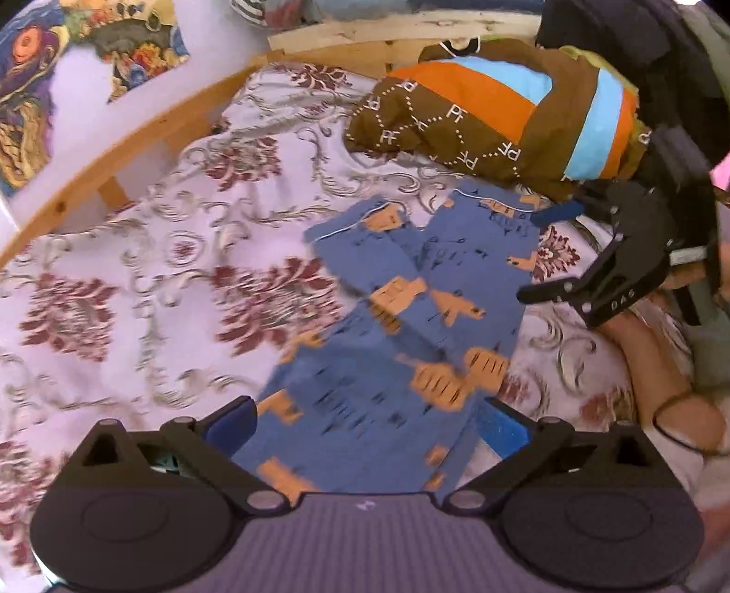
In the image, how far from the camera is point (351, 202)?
20.37 inches

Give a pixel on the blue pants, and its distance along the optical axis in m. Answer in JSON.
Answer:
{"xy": [409, 346], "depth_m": 0.331}

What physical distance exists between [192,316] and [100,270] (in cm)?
19.4

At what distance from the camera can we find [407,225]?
45.7 centimetres

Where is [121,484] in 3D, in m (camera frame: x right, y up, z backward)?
(-0.052, -0.039, -0.051)

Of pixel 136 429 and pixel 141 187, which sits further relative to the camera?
pixel 141 187

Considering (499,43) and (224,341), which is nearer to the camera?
(224,341)

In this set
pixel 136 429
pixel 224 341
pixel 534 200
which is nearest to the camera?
pixel 136 429

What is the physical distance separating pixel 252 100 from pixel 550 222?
0.628m

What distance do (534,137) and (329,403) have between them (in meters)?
0.412

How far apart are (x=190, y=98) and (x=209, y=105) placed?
55mm

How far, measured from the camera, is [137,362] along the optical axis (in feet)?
1.172

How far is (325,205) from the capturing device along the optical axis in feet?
1.722

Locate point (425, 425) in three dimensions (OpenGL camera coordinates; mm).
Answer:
(52, -111, -280)

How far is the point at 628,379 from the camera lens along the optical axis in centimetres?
26.8

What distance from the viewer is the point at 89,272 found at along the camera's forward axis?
0.400m

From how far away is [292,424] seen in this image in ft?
0.952

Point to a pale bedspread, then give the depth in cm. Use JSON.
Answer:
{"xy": [145, 254], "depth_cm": 44.0}

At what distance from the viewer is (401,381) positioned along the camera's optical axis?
31.3 cm
